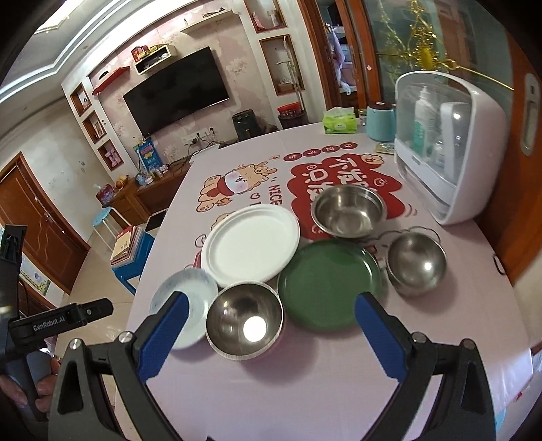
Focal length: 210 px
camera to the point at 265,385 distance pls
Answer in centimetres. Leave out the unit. 25.2
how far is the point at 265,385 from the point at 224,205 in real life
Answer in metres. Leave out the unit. 0.478
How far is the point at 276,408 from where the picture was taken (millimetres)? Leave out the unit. 223
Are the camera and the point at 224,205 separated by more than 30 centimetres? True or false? True.
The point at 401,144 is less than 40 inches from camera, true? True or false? True.
